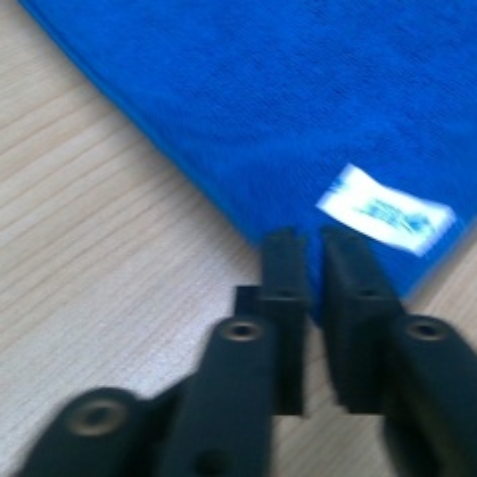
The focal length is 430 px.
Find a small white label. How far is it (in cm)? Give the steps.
Position in the image: (384, 209)
Edge pixels: (330, 188), (442, 236)
Size in the image = √((442 − 330)² + (236 − 188)²) = 122 px
Real size ≈ 3.7 cm
Distance from the camera = focal length × real size / size in the image = 430 × 3.7 / 122 = 13.0 cm
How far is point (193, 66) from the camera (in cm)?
17.2
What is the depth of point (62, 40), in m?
0.178
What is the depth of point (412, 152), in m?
0.150
